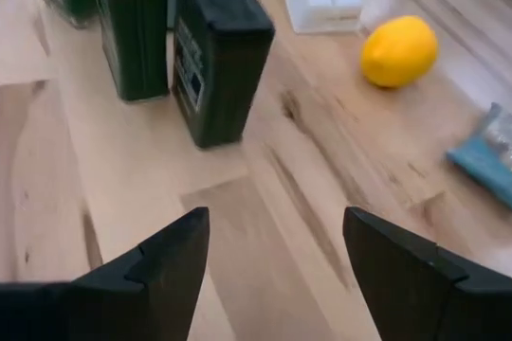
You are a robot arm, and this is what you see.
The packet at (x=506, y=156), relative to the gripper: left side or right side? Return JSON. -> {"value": "right"}
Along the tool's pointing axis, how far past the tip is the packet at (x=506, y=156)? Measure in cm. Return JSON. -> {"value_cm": 10.8}
